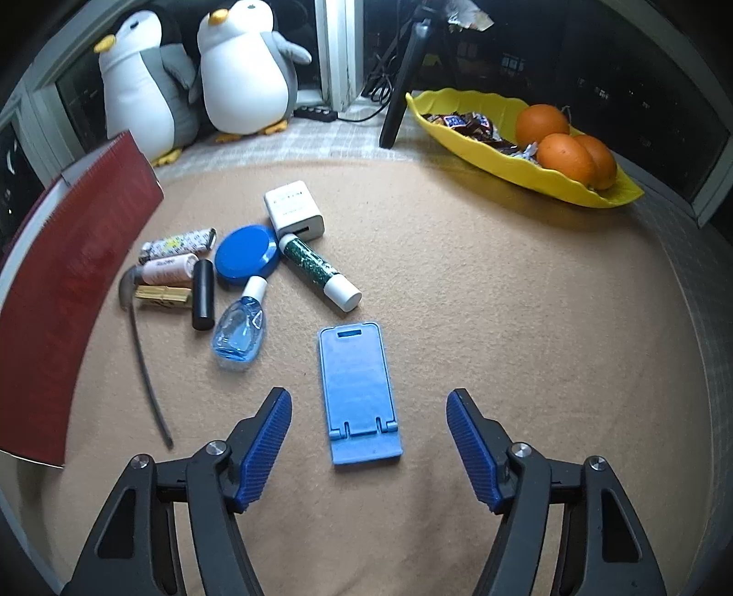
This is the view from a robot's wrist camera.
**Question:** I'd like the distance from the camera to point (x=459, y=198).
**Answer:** Judging by eye, point (x=459, y=198) is 22.3 cm from the camera.

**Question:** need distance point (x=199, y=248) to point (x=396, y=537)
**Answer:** Point (x=199, y=248) and point (x=396, y=537) sit about 23.5 cm from each other.

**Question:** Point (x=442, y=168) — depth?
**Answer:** Point (x=442, y=168) sits 24.6 cm from the camera.

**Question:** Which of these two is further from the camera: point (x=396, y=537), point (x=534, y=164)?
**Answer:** Checking point (x=396, y=537) against point (x=534, y=164), the farther from the camera turns out to be point (x=534, y=164).

